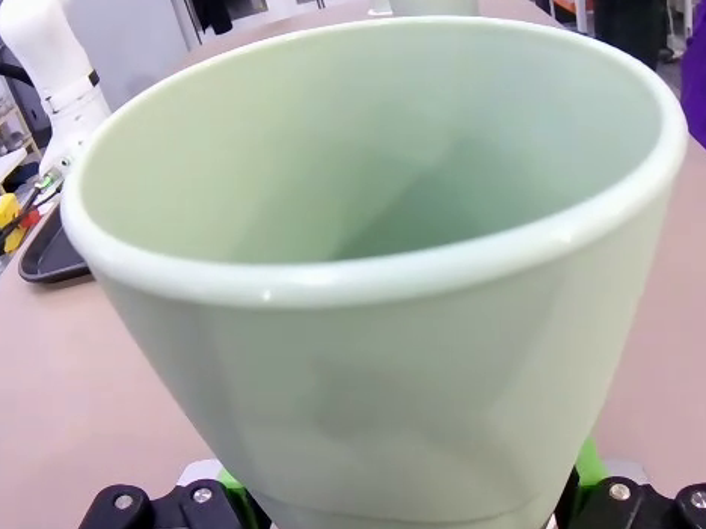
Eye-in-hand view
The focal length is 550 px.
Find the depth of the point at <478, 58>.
about 9.9 cm

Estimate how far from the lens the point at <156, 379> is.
about 28.0 cm

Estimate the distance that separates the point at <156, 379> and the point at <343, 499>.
about 23.8 cm

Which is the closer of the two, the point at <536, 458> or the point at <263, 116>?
the point at <536, 458>

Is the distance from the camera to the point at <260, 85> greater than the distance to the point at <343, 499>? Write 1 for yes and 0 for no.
1

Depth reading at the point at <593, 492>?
about 9.2 cm

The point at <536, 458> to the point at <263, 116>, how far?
about 8.1 cm

